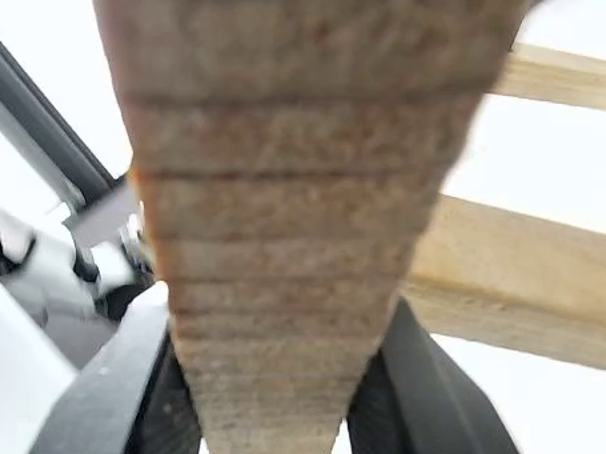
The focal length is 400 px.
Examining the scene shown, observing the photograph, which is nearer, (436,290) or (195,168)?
(195,168)

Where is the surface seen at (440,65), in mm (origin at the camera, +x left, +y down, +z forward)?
(-14, -16, 44)

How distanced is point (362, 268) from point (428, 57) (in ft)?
0.091

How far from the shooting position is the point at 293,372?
0.064 metres

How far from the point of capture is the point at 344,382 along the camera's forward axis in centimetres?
6.6

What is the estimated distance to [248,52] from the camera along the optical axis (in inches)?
1.63

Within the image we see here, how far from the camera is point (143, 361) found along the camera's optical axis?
5.9 centimetres

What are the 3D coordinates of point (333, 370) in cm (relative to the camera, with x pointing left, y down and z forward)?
(-0.5, 2.3, 6.4)

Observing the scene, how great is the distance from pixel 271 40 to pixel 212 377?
1.96 inches

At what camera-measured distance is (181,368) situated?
0.063 meters

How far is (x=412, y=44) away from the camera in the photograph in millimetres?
42

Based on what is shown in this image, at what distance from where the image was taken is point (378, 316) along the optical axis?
60 millimetres

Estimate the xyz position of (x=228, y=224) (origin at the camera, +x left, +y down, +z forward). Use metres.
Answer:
(0.010, 0.000, 0.053)

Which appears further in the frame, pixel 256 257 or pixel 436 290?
pixel 436 290

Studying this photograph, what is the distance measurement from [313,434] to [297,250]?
44mm

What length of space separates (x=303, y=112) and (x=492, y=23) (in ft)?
0.065

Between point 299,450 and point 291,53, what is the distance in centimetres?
7.7

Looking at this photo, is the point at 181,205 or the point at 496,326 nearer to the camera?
the point at 181,205

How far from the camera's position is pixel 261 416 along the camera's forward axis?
0.072 meters

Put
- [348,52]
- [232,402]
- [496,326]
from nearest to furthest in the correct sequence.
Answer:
[348,52] → [232,402] → [496,326]

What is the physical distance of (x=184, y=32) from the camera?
0.040 meters

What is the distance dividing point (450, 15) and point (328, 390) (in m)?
0.056

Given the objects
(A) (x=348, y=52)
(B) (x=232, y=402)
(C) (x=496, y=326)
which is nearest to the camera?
(A) (x=348, y=52)
